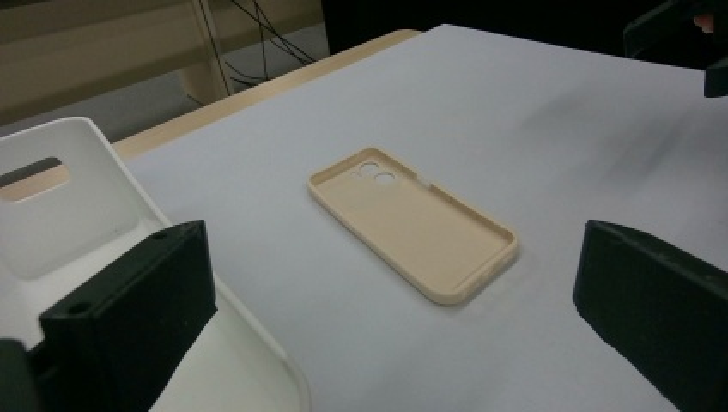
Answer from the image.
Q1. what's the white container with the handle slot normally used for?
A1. holding or carrying things

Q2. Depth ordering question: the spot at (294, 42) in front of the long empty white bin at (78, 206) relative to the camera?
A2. no

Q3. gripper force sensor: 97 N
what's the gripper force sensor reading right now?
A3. the gripper force sensor reads 97 N.

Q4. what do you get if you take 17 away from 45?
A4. 45 minus 17 is 28.

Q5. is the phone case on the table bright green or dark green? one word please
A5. beige

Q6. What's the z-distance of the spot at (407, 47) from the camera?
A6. From the lens, the spot at (407, 47) is about 592 mm away.

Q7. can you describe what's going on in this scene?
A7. a phone case is lying on a pale tabletop, with part of a white bin to its left. dark gripper fingers poke in from both sides, and some thin black cables hang in the background.

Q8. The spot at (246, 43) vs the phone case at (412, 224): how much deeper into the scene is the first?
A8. The depth offset of the spot at (246, 43) relative to the phone case at (412, 224) is 1419 mm.

